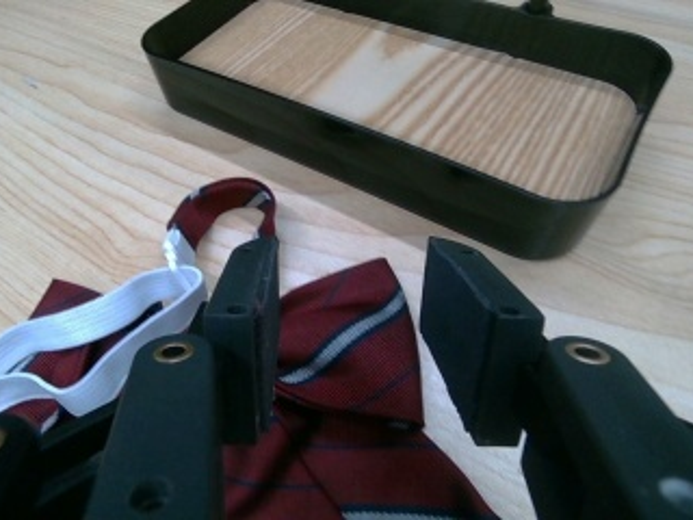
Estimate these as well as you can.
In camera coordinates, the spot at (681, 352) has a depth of 14.6 cm.
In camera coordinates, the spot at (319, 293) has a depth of 15.0 cm.
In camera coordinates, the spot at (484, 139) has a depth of 18.6 cm.
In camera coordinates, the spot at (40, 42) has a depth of 26.3 cm.
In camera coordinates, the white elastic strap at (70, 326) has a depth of 12.5 cm.
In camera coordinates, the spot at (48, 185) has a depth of 19.5 cm.
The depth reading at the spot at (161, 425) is 5.4 cm.
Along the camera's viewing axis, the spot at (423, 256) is 16.7 cm out.
